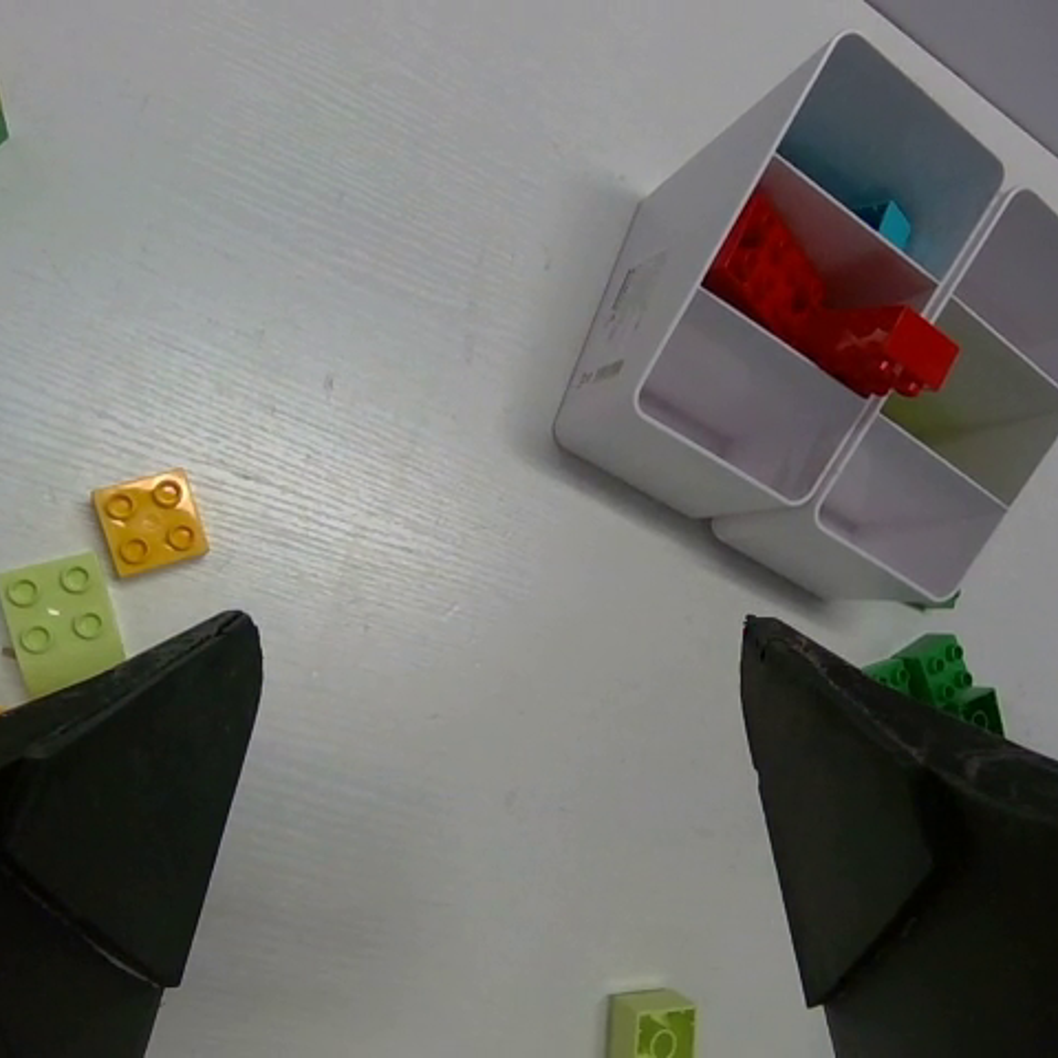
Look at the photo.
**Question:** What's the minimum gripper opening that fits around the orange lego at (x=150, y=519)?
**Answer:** 3.1 centimeters

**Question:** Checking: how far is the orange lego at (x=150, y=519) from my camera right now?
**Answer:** Approximately 30.2 centimeters.

